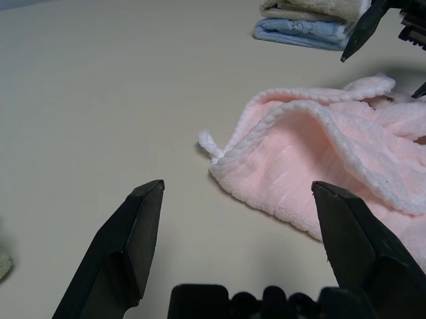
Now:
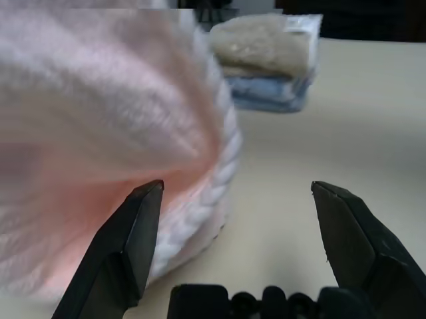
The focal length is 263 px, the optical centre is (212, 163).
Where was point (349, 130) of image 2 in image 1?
[382, 65]
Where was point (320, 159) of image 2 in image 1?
[357, 78]
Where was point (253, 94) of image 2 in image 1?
[313, 34]
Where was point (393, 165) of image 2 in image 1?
[408, 84]
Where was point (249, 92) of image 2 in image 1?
[310, 33]
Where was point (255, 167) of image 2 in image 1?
[311, 78]
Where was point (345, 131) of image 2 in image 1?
[378, 65]
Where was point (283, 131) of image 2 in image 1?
[332, 62]
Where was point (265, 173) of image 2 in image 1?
[318, 81]
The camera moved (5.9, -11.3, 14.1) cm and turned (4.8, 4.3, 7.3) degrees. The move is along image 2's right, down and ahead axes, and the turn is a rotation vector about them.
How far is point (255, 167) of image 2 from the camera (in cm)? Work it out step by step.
Same point in image 1: (311, 78)
Lens distortion: small
With the camera's turn undone = (311, 78) rotated by (-4.8, -4.3, -7.3) degrees = (277, 93)
Shift in y = 93 - 167 = -74 px
Pixels from centre = 93 - 163 = -70 px
Depth = (focal length * move down - pixels from centre * move ahead) / shift = (263 * (-11.3) - (-70) * 14.1) / (-74) = (-2971.9 - (-987)) / (-74) = -1984.9 / (-74) = 26.8 cm
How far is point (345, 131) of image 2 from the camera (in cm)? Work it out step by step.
Same point in image 1: (378, 65)
Lens distortion: small
With the camera's turn undone = (378, 65) rotated by (-4.8, -4.3, -7.3) degrees = (336, 75)
Shift in y = 75 - 131 = -56 px
Pixels from centre = 75 - 163 = -88 px
Depth = (focal length * move down - pixels from centre * move ahead) / shift = (263 * (-11.3) - (-88) * 14.1) / (-56) = (-2971.9 - (-1240.8)) / (-56) = -1731.1 / (-56) = 30.9 cm
